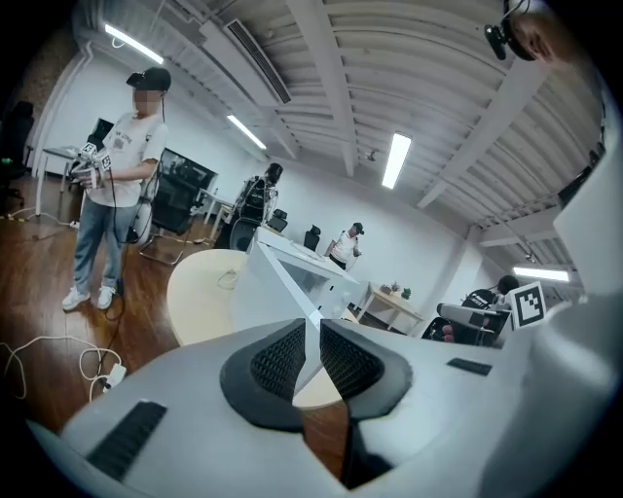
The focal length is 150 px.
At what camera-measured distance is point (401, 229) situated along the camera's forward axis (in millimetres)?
2837

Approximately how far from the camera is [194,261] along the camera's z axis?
0.556m

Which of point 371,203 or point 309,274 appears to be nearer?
point 309,274

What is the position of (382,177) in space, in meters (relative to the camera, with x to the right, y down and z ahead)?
(1.594, -1.628, 2.960)

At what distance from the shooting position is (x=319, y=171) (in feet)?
11.299

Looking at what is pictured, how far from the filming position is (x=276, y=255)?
471mm

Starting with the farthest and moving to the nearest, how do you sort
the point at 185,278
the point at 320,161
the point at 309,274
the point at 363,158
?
1. the point at 320,161
2. the point at 363,158
3. the point at 309,274
4. the point at 185,278

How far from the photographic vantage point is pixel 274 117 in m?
2.395

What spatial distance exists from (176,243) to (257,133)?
11.339ft

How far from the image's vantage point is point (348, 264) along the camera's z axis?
10.203ft

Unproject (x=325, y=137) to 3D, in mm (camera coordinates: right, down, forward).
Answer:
(291, -2339, 2640)

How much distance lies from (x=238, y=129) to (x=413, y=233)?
4763mm

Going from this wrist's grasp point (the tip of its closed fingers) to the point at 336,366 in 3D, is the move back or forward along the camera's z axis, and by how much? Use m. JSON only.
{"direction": "back", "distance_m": 0.027}

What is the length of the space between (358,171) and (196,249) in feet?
11.961

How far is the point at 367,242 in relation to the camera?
306.1 centimetres

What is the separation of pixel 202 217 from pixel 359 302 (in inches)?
180.81

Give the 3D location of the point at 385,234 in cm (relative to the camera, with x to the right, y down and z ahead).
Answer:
(158.6, -30.5, 294.3)

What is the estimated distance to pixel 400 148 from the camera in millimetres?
1281

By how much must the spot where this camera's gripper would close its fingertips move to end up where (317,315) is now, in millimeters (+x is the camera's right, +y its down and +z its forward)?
(1, 45, 97)

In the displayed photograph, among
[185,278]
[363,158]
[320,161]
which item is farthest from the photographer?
[320,161]

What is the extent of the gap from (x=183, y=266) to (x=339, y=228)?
3.066 metres

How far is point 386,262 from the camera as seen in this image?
2.917m

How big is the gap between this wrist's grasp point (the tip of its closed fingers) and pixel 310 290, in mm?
577

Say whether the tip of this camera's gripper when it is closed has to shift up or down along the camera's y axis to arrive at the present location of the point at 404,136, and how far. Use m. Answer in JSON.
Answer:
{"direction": "up", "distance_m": 1.176}

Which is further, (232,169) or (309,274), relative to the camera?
(232,169)

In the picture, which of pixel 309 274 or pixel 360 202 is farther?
pixel 360 202

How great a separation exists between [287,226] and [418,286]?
3326mm
